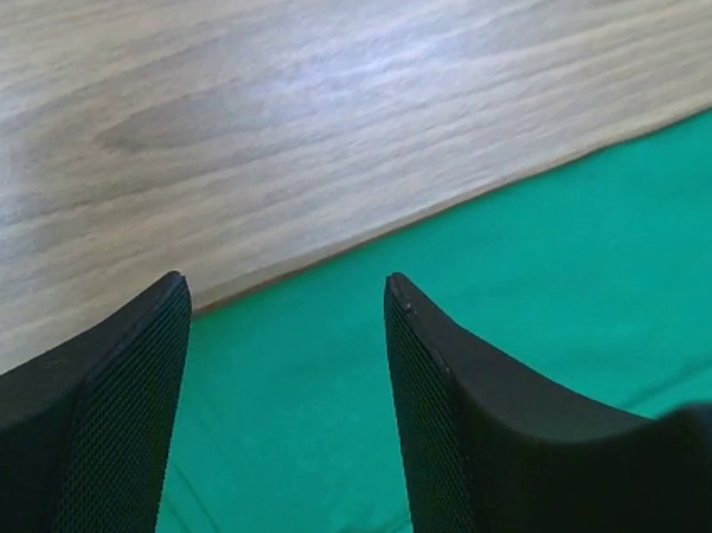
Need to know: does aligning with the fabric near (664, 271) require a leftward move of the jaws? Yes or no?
No
